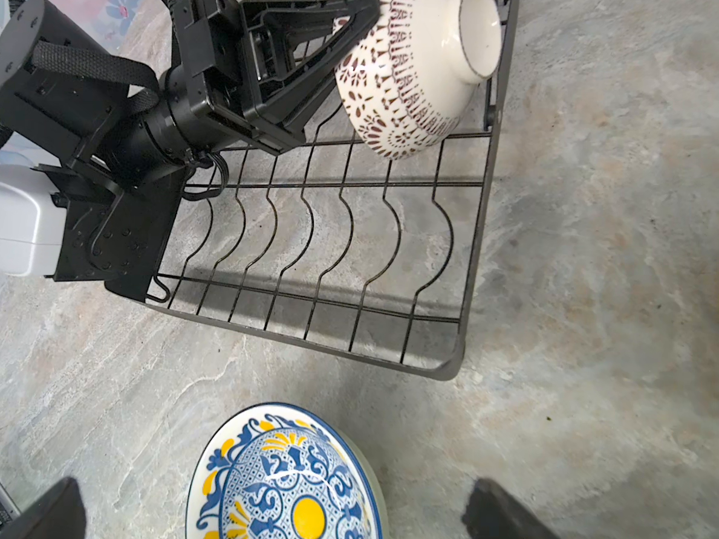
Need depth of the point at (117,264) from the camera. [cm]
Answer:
27.8 cm.
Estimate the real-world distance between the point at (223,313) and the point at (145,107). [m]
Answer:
0.179 m.
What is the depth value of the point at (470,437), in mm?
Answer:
277 mm.
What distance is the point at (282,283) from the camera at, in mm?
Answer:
348 mm.
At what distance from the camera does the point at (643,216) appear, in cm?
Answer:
29.1 cm.
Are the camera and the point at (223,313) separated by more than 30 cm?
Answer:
Yes.
